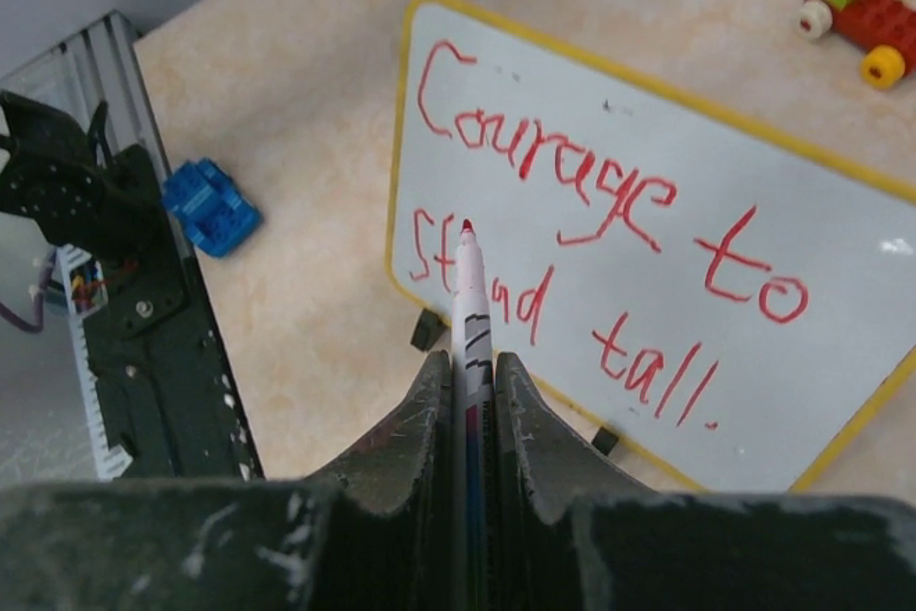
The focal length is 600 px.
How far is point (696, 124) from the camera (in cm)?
26.0
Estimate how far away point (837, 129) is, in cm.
43.1
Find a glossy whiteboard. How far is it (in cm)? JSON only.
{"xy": [732, 281], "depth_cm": 28.3}
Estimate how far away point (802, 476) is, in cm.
30.8
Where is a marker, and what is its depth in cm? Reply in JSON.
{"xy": [469, 299], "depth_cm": 15.2}
